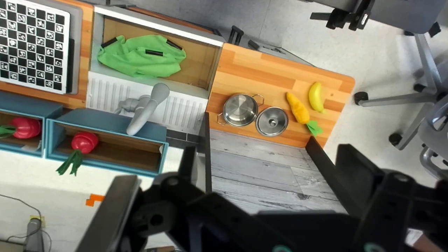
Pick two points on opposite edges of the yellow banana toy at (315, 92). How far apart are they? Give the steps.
True size: about 8.5 cm
Opposite edges: (314, 83), (317, 111)
Size in pixels = sqrt((317 - 314)^2 + (111 - 83)^2) = 28 px
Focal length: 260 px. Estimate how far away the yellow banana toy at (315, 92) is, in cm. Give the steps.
Depth = focal length * true size / size in pixels = 260 * 8.5 / 28 = 78.9 cm
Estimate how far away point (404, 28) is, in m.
0.565
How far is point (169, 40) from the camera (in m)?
0.739
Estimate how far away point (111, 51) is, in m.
0.723
